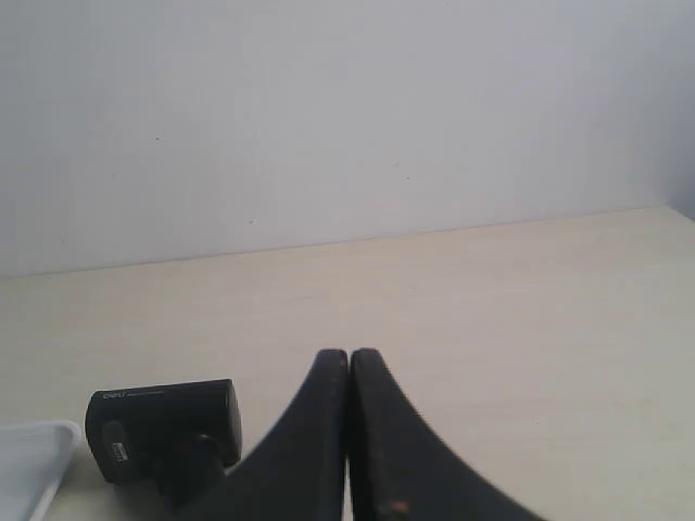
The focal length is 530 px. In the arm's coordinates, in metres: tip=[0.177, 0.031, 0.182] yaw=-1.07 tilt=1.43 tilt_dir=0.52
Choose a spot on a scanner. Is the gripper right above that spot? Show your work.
Scanner: at (164, 429)
Going straight down, the gripper lands: below the image
Error right in the image ≈ -0.137 m
Error up in the image ≈ 0.162 m
Image right, in the arm's axes = (cos(yaw), sin(yaw)) = (cos(-1.07), sin(-1.07)) = (0.480, -0.877)
Image up, in the arm's axes = (-sin(yaw), cos(yaw)) = (0.877, 0.480)
Move = error right · image right + error up · image up = -0.137 · (0.480, -0.877) + 0.162 · (0.877, 0.480) = (0.076, 0.198) m
Target = tip + move = (0.177, 0.031) + (0.076, 0.198) = (0.253, 0.229) m
Length of the move = √(0.076² + 0.198²) = 0.212 m
Lined up (within 0.02 m)? 0.212 ≥ 0.02, so no
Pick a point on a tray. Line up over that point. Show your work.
Tray: at (27, 468)
Going straight down, the gripper lands: below the image
Error right in the image ≈ -0.263 m
Error up in the image ≈ 0.185 m
Image right, in the arm's axes = (cos(yaw), sin(yaw)) = (cos(-1.07), sin(-1.07)) = (0.480, -0.877)
Image up, in the arm's axes = (-sin(yaw), cos(yaw)) = (0.877, 0.480)
Move = error right · image right + error up · image up = -0.263 · (0.480, -0.877) + 0.185 · (0.877, 0.480) = (0.036, 0.319) m
Target = tip + move = (0.177, 0.031) + (0.036, 0.319) = (0.213, 0.350) m
Length of the move = √(0.036² + 0.319²) = 0.321 m
Lined up before moving (within 0.02 m)? 0.321 ≥ 0.02, so no
